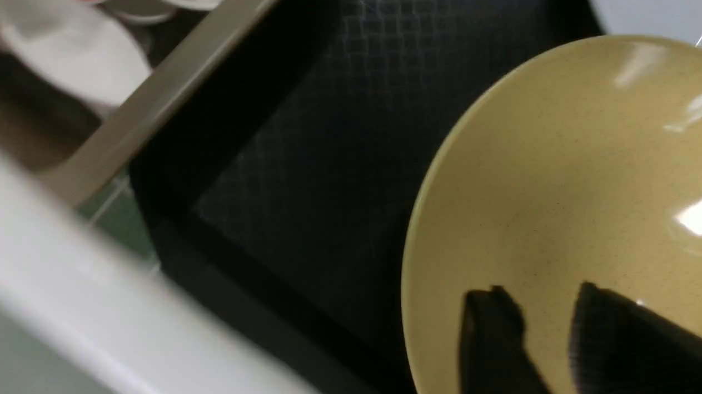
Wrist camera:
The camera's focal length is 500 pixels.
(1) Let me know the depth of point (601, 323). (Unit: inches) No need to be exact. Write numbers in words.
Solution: four inches
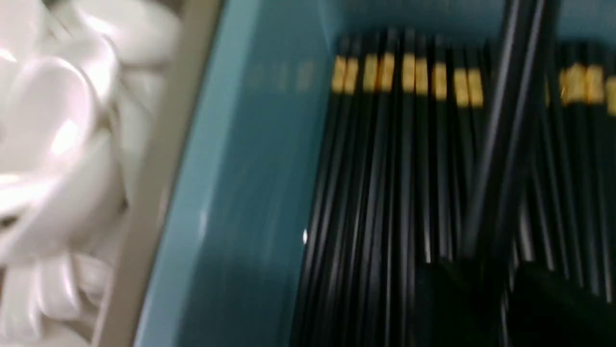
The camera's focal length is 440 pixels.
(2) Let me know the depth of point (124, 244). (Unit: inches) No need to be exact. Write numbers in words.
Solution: six inches
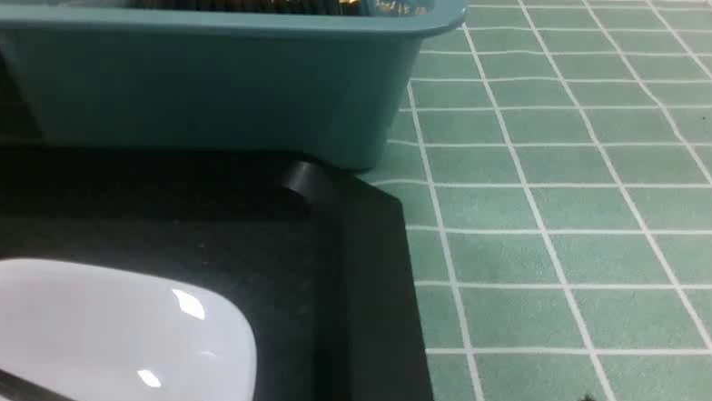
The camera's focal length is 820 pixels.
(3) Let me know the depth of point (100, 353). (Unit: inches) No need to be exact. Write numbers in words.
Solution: eleven inches
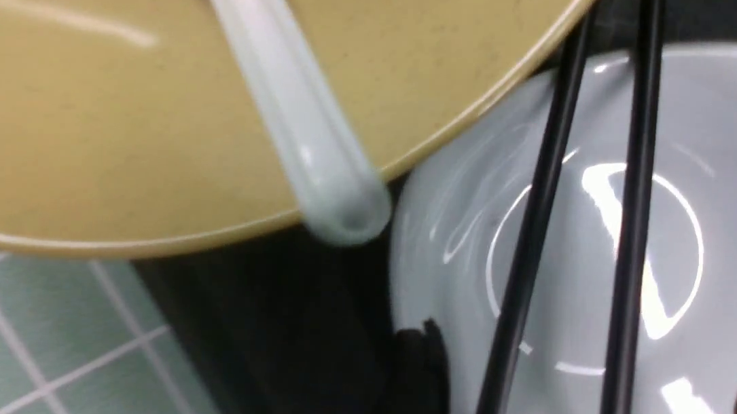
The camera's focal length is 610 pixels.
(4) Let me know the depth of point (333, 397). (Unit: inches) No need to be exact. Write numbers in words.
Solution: nine inches
